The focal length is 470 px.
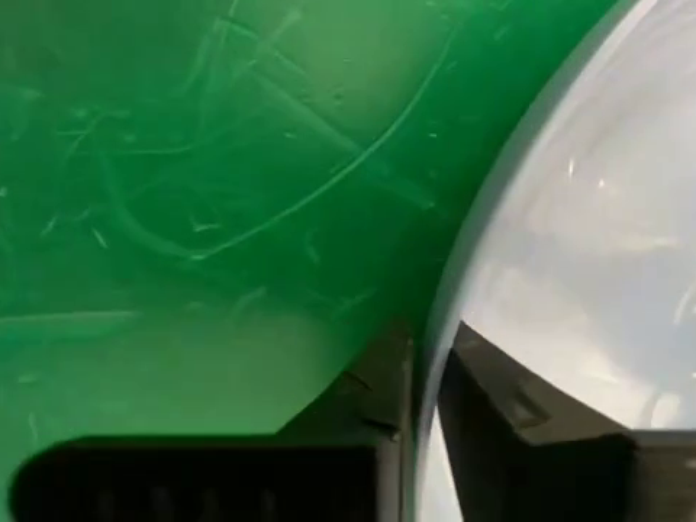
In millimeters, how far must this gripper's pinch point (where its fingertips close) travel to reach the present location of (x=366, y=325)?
17

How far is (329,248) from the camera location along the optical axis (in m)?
0.095

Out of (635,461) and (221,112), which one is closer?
(635,461)

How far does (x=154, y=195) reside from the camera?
83 mm

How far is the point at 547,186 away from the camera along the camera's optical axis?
0.340 feet

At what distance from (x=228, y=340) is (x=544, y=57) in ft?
0.279

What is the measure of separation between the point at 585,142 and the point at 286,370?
8.4cm

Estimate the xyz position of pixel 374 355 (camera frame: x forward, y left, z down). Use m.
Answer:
(0.081, -0.005, 0.016)

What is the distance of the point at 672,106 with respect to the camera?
0.106 metres

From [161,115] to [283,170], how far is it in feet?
0.070

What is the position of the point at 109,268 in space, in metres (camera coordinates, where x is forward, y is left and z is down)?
(0.085, 0.041, 0.001)

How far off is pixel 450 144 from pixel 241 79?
0.041m

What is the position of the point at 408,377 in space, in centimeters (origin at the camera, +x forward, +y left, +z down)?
(7.7, -1.0, 1.9)

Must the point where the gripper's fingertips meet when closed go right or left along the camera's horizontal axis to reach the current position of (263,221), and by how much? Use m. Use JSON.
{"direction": "left", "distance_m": 0.035}

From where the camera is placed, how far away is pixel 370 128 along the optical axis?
3.46 inches

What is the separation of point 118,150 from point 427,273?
6.3 cm

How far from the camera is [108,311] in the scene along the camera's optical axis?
88 mm

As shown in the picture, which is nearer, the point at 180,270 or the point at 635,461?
the point at 635,461

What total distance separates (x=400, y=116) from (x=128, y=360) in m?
0.069

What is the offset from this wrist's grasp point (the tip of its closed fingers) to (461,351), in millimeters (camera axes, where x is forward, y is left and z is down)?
(-27, 0, -2)

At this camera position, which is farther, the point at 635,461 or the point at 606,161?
the point at 606,161

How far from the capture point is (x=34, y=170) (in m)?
0.077

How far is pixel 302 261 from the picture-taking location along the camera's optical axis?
9.4 centimetres

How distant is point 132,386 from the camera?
94mm
